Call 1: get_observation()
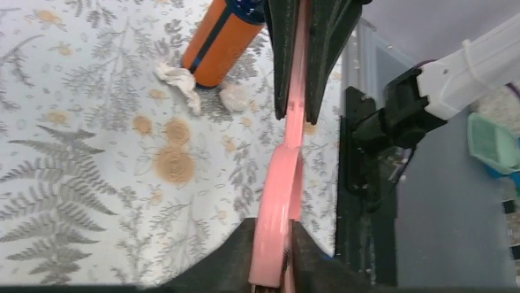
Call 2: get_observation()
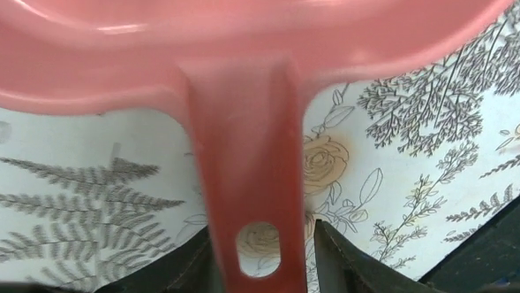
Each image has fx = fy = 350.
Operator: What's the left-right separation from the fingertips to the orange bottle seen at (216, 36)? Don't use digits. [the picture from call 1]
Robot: Left six centimetres
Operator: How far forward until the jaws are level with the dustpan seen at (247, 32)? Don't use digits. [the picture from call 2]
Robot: One centimetre
